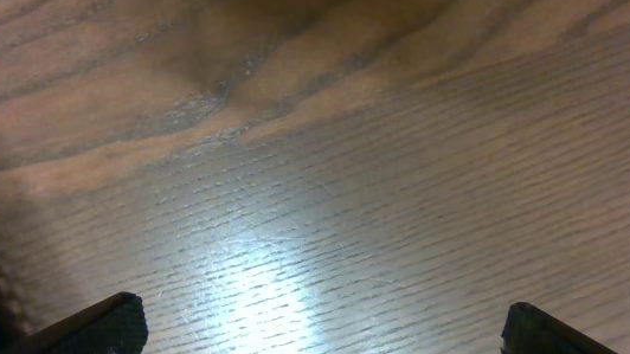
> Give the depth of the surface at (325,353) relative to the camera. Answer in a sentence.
Its depth is about 19.1cm.
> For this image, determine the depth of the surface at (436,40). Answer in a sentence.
It's 15.9cm away.
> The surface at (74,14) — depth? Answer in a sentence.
It's 15.8cm away.
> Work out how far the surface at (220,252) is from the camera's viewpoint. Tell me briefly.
Around 17.9cm.
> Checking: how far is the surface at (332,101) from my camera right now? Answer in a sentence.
Its depth is about 16.4cm.
